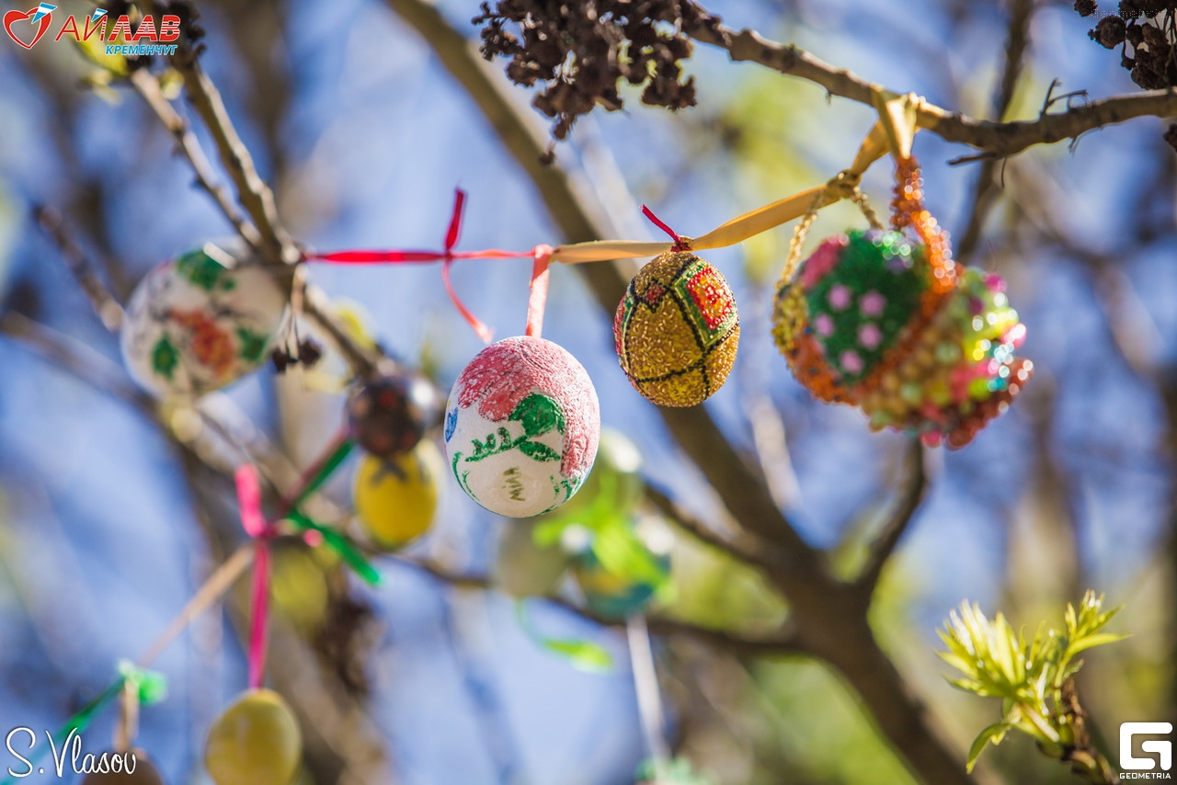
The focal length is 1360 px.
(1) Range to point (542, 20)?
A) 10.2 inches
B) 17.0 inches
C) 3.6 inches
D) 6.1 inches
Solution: B) 17.0 inches
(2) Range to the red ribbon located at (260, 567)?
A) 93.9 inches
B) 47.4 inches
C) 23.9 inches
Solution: C) 23.9 inches
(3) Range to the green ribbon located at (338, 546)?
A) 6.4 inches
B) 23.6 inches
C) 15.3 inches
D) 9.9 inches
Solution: B) 23.6 inches
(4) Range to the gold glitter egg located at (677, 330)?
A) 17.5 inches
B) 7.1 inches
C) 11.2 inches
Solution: A) 17.5 inches
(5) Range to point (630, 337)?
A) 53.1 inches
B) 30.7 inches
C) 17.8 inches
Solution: C) 17.8 inches
